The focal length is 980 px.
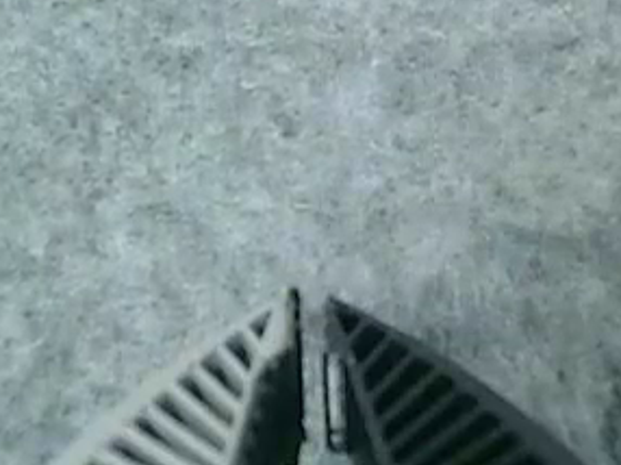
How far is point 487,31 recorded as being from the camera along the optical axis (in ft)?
0.654

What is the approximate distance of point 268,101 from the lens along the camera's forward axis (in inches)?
7.56

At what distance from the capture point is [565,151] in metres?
0.187

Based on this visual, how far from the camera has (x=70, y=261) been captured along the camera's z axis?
0.178m

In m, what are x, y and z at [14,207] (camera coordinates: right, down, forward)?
(-0.053, -0.005, 0.182)

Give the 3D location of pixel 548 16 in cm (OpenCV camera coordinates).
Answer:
(5.0, -4.6, 20.1)

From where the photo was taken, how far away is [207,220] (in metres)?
0.181

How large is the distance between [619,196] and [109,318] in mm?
96

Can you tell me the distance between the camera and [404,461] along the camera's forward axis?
0.100 meters

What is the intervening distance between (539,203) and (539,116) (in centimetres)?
2.0

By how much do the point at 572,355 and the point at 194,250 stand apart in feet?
0.228

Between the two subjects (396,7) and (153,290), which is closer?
(153,290)

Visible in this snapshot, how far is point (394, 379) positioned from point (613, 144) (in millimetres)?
97

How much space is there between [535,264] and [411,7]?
0.203 feet

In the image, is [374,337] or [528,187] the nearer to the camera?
[374,337]

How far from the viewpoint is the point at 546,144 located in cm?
18.8

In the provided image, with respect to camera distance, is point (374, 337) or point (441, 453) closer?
point (441, 453)

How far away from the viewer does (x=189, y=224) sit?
181 mm

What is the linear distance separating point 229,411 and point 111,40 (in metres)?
0.111

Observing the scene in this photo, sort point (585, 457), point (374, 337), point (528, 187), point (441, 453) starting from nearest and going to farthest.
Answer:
point (441, 453) → point (374, 337) → point (585, 457) → point (528, 187)

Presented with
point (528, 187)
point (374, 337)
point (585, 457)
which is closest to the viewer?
point (374, 337)

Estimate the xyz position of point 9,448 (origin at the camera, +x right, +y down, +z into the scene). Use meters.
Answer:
(-0.048, 0.034, 0.165)

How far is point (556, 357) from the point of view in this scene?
0.555 ft
